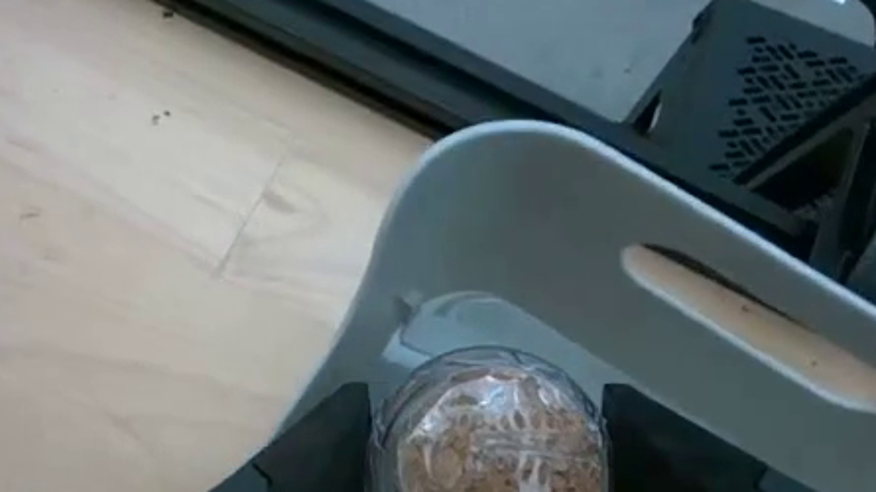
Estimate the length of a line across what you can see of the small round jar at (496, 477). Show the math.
Real size ≈ 3.5 cm
Edges: (369, 477), (609, 477)
Apparent size = 609 - 369 = 240 px
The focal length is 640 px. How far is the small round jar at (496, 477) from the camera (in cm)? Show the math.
Distance from the camera = focal length · real size / apparent size = 640 · 3.5 / 240 = 9.3 cm
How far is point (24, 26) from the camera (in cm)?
18.8
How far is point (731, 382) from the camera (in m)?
0.138
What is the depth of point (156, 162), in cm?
18.3
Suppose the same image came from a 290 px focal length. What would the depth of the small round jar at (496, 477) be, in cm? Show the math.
Distance from the camera = focal length · real size / apparent size = 290 · 3.5 / 240 = 4.2 cm
